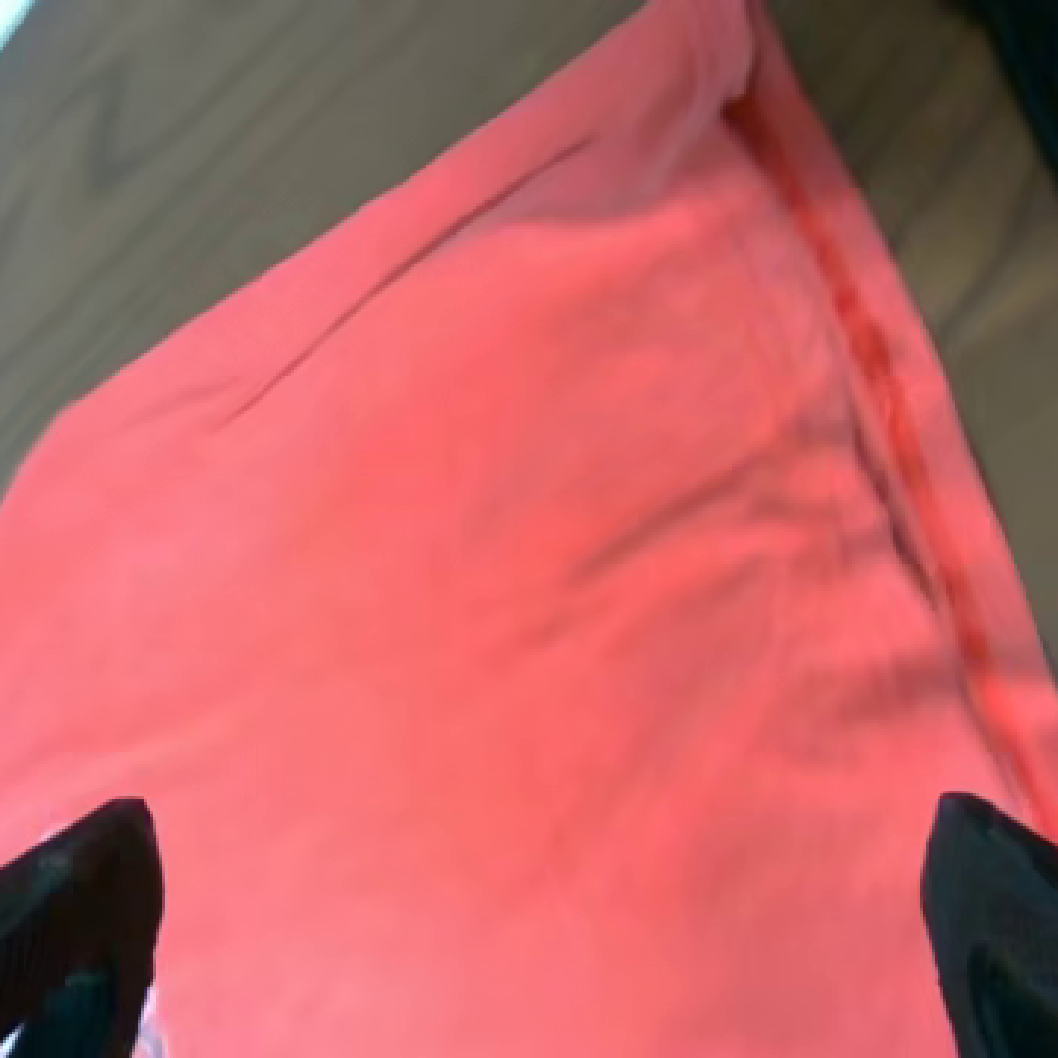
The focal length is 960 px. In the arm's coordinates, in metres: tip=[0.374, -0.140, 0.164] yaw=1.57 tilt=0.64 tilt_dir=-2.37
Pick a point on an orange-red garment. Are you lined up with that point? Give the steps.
Orange-red garment: at (489, 583)
Going straight down, the gripper lands at: (844, 668)
Error right in the image ≈ -0.108 m
Error up in the image ≈ 0.020 m
Image right, in the arm's axes = (cos(yaw), sin(yaw)) = (cos(1.57), sin(1.57)) = (0.001, 1.000)
Image up, in the arm's axes = (-sin(yaw), cos(yaw)) = (-1.000, 0.001)
Move = error right * image right + error up * image up = -0.108 * (0.001, 1.000) + 0.020 * (-1.000, 0.001) = (-0.020, -0.108) m
New position = tip + move = (0.374, -0.140) + (-0.020, -0.108) = (0.354, -0.248) m
Length of the move = sqrt((-0.020)^2 + (-0.108)^2) = 0.110 m
Lined up (within 0.02 m)? 0.110 >= 0.02, so no
